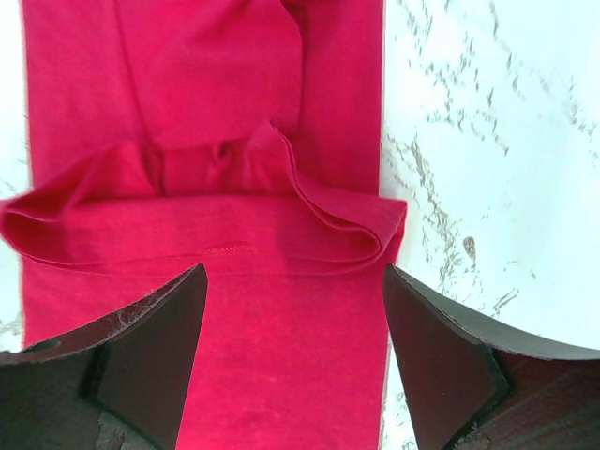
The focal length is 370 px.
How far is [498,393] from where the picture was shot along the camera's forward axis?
2.55 inches

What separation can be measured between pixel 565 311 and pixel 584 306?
11 millimetres

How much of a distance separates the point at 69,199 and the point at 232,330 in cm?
13.2

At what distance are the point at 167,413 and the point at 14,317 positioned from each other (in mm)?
236

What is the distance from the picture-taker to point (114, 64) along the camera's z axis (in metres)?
0.243

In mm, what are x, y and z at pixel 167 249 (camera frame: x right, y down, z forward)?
(-84, 15, 234)

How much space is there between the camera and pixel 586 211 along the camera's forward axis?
21.8 cm

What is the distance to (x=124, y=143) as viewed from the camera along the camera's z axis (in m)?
0.230

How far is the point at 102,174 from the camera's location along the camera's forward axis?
0.755 feet

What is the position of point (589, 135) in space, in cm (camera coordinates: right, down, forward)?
(17.3, -5.4, 21.6)

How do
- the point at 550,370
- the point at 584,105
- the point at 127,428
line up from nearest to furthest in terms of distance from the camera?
the point at 550,370 < the point at 127,428 < the point at 584,105

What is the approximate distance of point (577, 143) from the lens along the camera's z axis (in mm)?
216

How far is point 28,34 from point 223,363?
263 millimetres

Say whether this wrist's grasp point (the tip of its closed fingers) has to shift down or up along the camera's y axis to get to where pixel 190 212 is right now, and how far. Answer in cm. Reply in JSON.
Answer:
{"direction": "up", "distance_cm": 2.9}

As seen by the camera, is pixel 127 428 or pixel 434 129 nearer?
pixel 127 428

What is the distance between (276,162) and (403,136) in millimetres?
81

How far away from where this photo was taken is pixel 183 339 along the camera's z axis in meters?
0.118

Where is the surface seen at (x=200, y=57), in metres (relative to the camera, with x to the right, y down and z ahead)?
(-0.061, -0.104, 0.226)

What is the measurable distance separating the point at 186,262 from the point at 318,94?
0.135 meters

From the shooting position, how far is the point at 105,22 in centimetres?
24.3

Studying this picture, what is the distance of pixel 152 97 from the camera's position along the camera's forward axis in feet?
0.779

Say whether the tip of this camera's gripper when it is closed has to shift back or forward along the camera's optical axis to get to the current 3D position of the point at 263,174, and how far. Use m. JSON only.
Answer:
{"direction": "forward", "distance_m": 0.078}

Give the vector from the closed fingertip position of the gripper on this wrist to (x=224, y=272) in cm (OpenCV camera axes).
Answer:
(-4.5, 0.9, 8.7)

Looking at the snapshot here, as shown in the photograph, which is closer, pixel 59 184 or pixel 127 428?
pixel 127 428

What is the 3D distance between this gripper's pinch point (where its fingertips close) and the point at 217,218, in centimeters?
9.6

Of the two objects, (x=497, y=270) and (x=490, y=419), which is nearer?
(x=490, y=419)

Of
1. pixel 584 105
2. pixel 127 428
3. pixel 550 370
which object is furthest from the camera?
pixel 584 105
